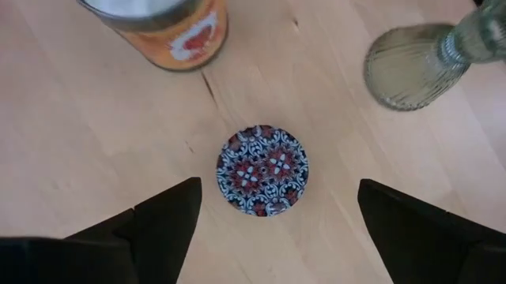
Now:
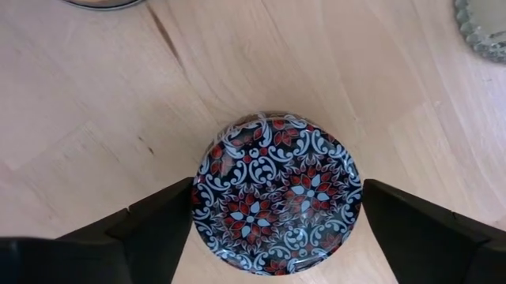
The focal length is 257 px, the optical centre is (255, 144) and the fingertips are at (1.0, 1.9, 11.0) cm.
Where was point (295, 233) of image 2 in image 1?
[271, 187]
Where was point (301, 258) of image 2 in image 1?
[274, 203]
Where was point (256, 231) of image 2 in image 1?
[249, 184]
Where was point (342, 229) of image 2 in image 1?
[297, 188]
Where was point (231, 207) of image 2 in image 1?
[237, 168]
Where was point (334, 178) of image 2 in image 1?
[292, 157]
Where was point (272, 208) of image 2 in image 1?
[259, 170]
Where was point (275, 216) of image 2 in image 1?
[260, 175]
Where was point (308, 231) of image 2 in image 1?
[278, 187]
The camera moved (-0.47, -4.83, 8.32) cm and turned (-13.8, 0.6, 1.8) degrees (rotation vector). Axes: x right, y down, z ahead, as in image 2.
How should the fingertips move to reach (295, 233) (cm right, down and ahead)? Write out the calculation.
Match in image 1: (271, 187)
Lens distortion: small
Corrected for the turn = (271, 187) rotated by (13.8, -0.6, -1.8) degrees = (268, 124)
Parallax in y = 124 - 233 = -109 px
Pixels from centre = 124 - 144 = -20 px
Depth = (focal length × move down - pixels from centre × move ahead) / parallax = (257 × (-4.83) - (-20) × 8.32) / (-109) = (-1241.31 - (-166.4)) / (-109) = -1074.91 / (-109) = 9.9 cm
Right of the camera = (x - centre x) × depth / focal length = (295 - 255) × 9.9 / 257 = 1.5 cm
Down from the camera = (y - centre y) × depth / focal length = (233 - 144) × 9.9 / 257 = 3.4 cm
Offset = (right, down, depth) - fingertips = (1.5, 3.4, 9.9) - (1.0, 1.9, 11.0) = (0.5, 1.5, -1.1) cm
Is that point where the fingertips would close? maybe
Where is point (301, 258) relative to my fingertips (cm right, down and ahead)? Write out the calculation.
Match in image 1: (274, 203)
Lens distortion: small
Corrected for the turn = (274, 203) rotated by (13.8, -0.6, -1.8) degrees = (272, 140)
Parallax in y = 140 - 258 = -118 px
Pixels from centre = 140 - 144 = -4 px
Depth = (focal length × move down - pixels from centre × move ahead) / parallax = (257 × (-4.83) - (-4) × 8.32) / (-118) = (-1241.31 - (-33.28)) / (-118) = -1208.03 / (-118) = 10.2 cm
Right of the camera = (x - centre x) × depth / focal length = (301 - 255) × 10.2 / 257 = 1.8 cm
Down from the camera = (y - centre y) × depth / focal length = (258 - 144) × 10.2 / 257 = 4.5 cm
Offset = (right, down, depth) - fingertips = (1.8, 4.5, 10.2) - (1.0, 1.9, 11.0) = (0.8, 2.6, -0.8) cm
Is that point where the fingertips would close? no
